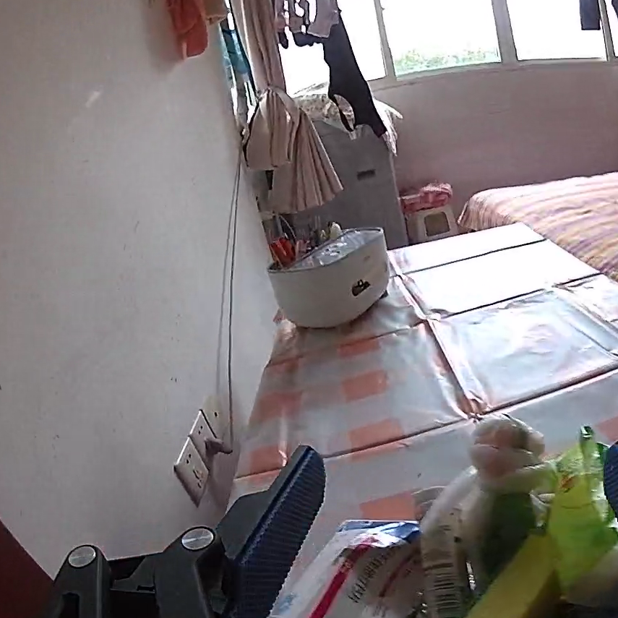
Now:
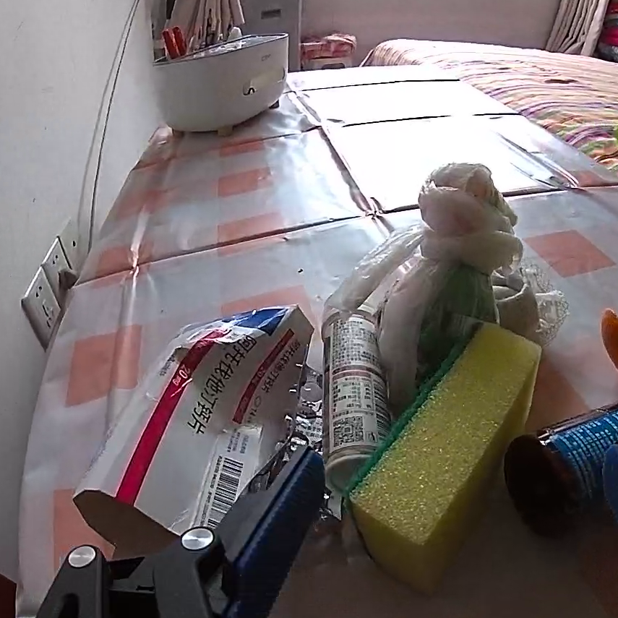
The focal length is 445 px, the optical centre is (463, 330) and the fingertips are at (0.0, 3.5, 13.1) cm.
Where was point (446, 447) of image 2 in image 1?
[497, 616]
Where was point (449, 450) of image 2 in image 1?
[499, 617]
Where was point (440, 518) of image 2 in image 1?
out of view
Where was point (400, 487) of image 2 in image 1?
out of view
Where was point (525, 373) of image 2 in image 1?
[548, 568]
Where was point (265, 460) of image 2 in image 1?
out of view
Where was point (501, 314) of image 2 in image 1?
[540, 521]
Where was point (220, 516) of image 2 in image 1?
out of view
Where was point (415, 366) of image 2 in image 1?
[481, 563]
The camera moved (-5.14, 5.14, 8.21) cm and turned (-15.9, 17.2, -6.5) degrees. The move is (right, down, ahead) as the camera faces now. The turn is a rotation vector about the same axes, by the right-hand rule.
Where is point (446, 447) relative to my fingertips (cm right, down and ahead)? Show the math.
Same point in image 1: (497, 616)
Lens distortion: large, but it mostly cancels out here
Without the rotation = (497, 616) rotated by (15.9, -17.2, 6.5) degrees = (342, 464)
Parallax in x = 342 - 446 = -104 px
Pixels from centre = 342 - 463 = -121 px
Depth = (focal length * move right - pixels from centre * move ahead) / parallax = (445 * (-5.14) - (-121) * 8.21) / (-104) = (-2287.3 - (-993.41)) / (-104) = -1293.89 / (-104) = 12.4 cm
Right of the camera = (x - centre x) * depth / focal length = (446 - 463) * 12.4 / 445 = -0.5 cm
Down from the camera = (y - centre y) * depth / focal length = (447 - 330) * 12.4 / 445 = 3.3 cm
Offset = (right, down, depth) - fingertips = (-0.5, 3.3, 12.4) - (0.0, 3.5, 13.1) = (-0.5, -0.2, -0.7) cm
Between the fingers? yes
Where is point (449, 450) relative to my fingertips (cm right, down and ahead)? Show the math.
Same point in image 1: (499, 617)
Lens distortion: large, but it mostly cancels out here
Without the rotation = (499, 617) rotated by (15.9, -17.2, 6.5) degrees = (344, 465)
Parallax in x = 344 - 449 = -105 px
Pixels from centre = 344 - 463 = -119 px
Depth = (focal length * move right - pixels from centre * move ahead) / parallax = (445 * (-5.14) - (-119) * 8.21) / (-105) = (-2287.3 - (-976.99)) / (-105) = -1310.31 / (-105) = 12.5 cm
Right of the camera = (x - centre x) * depth / focal length = (449 - 463) * 12.5 / 445 = -0.4 cm
Down from the camera = (y - centre y) * depth / focal length = (450 - 330) * 12.5 / 445 = 3.4 cm
Offset = (right, down, depth) - fingertips = (-0.4, 3.4, 12.5) - (0.0, 3.5, 13.1) = (-0.4, -0.1, -0.6) cm
Between the fingers? yes
